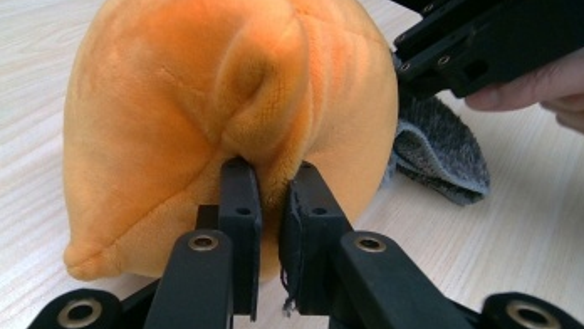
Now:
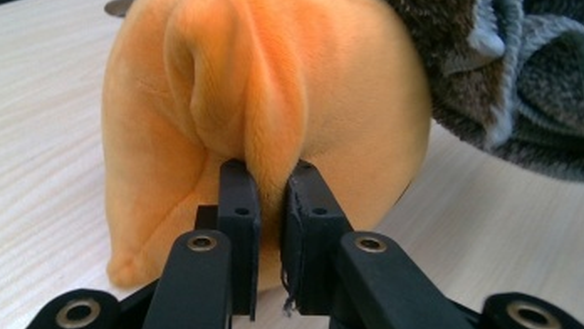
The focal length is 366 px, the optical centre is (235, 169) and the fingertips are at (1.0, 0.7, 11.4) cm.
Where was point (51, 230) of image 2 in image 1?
out of view
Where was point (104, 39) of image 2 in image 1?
[48, 9]
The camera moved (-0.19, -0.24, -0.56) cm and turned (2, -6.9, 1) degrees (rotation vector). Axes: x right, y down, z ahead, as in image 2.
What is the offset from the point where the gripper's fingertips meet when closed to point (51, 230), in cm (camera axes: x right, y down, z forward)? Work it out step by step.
Same point in image 1: out of view, so can't triangulate
Depth by eye ≈ 18.5 cm
Right of the camera = (x − centre x) × depth ÷ focal length = (51 − 235) × 18.5 ÷ 366 = -9.3 cm
Down from the camera = (y − centre y) × depth ÷ focal length = (230 − 169) × 18.5 ÷ 366 = 3.1 cm
From the fingertips = (right, down, depth) − fingertips = (-9.3, 3.1, 18.5) − (1.0, 0.7, 11.4) = (-10.3, 2.4, 7.1) cm
Is that point where the fingertips would close? no
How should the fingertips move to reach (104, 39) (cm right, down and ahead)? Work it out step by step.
Same point in image 1: (48, 9)
Lens distortion: small
With the camera's turn undone = (48, 9) rotated by (-2, 6.9, -1) degrees = (100, 34)
Shift in y = 34 − 39 = -5 px, too small to triangulate
Depth by eye ≈ 31.7 cm
Right of the camera ≈ -11.4 cm
Down from the camera ≈ -11.4 cm
From the fingertips = (right, down, depth) − fingertips = (-11.4, -11.4, 31.7) − (1.0, 0.7, 11.4) = (-12.4, -12.1, 20.3) cm
Is that point where the fingertips would close? no
